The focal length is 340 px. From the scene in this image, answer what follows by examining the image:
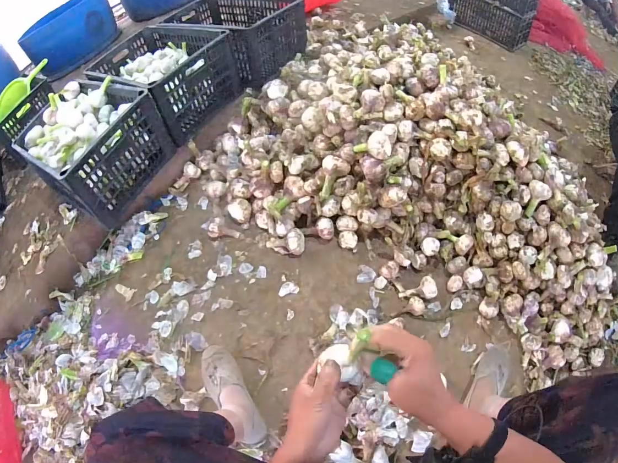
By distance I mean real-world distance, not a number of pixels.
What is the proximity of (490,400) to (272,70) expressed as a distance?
1110 millimetres

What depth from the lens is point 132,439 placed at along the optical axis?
0.269 metres

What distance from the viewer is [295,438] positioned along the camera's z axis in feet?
1.013

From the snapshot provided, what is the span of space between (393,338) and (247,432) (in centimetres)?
42.9

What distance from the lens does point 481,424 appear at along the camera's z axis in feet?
0.894

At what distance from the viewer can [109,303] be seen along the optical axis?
811 millimetres

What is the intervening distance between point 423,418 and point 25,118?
1.544 meters

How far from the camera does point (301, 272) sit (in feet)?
2.695

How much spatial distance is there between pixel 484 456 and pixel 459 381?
475mm

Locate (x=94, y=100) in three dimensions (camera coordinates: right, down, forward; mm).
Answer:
(-595, -385, 763)

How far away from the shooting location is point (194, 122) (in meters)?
0.907

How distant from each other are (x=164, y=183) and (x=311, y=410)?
2.817ft

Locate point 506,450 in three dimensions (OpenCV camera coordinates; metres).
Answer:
(0.209, 0.221, 0.253)

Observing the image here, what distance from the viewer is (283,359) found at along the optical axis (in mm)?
717

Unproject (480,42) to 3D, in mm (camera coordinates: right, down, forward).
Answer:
(903, -1035, 1437)

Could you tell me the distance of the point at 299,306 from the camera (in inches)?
30.83

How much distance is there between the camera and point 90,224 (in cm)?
82.5
